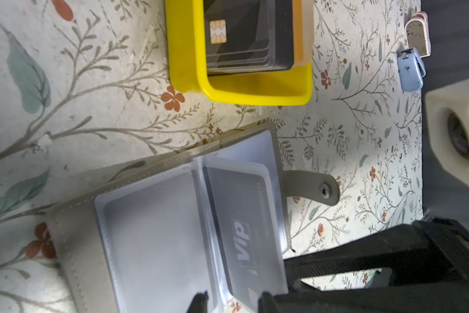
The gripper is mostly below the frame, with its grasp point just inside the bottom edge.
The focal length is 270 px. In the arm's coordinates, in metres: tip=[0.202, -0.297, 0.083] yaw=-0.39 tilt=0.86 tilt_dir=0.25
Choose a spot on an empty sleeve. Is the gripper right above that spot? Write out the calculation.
Empty sleeve: at (154, 247)
Where the gripper would land: (148, 263)
Offset right in the image ≈ 0.004 m
Offset up in the image ≈ 0.007 m
Image right, in the arm's axes = (cos(yaw), sin(yaw)) = (cos(-0.39), sin(-0.39)) = (0.925, -0.380)
Image up, in the arm's axes = (-sin(yaw), cos(yaw)) = (0.380, 0.925)
Move = offset right × image right + offset up × image up = 0.004 × (0.925, -0.380) + 0.007 × (0.380, 0.925) = (0.006, 0.005) m
New position = tip + move = (0.202, -0.297) + (0.006, 0.005) = (0.208, -0.292) m
Distance to move = √(0.006² + 0.005²) = 0.008 m
Lined up (within 0.02 m)? 0.008 < 0.02, so yes
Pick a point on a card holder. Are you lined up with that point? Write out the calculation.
Card holder: at (78, 260)
Where the gripper would land: (148, 263)
Offset right in the image ≈ -0.032 m
Offset up in the image ≈ 0.009 m
Image right, in the arm's axes = (cos(yaw), sin(yaw)) = (cos(-0.39), sin(-0.39)) = (0.925, -0.380)
Image up, in the arm's axes = (-sin(yaw), cos(yaw)) = (0.380, 0.925)
Move = offset right × image right + offset up × image up = -0.032 × (0.925, -0.380) + 0.009 × (0.380, 0.925) = (-0.026, 0.020) m
New position = tip + move = (0.202, -0.297) + (-0.026, 0.020) = (0.176, -0.277) m
Distance to move = √((-0.026)² + 0.020²) = 0.033 m
Lined up (within 0.02 m)? 0.033 ≥ 0.02, so no
